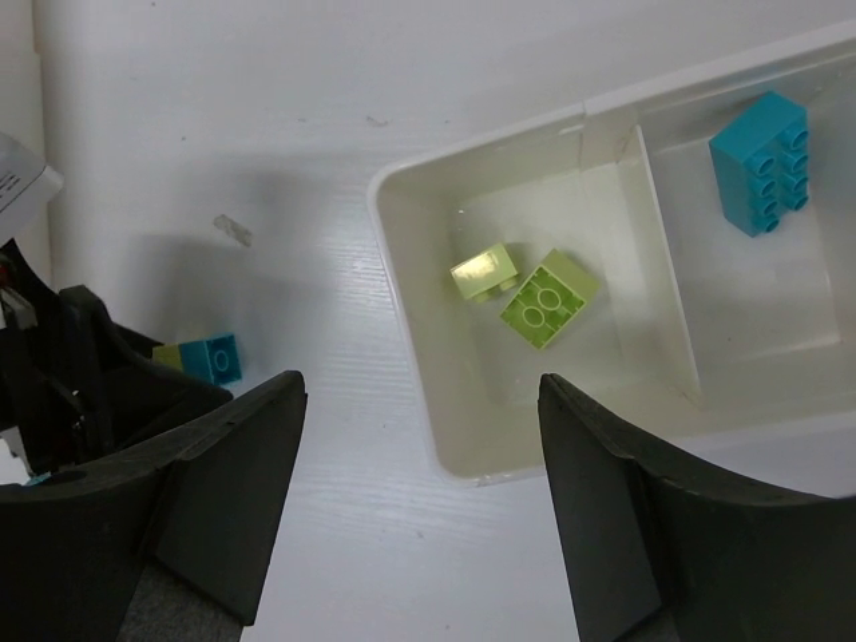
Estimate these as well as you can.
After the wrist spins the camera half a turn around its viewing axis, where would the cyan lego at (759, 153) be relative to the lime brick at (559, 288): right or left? Left
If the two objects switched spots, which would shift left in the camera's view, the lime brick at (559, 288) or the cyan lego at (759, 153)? The cyan lego
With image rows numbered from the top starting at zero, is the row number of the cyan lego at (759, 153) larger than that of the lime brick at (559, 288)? No
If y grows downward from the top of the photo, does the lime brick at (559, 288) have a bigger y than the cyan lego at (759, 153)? Yes
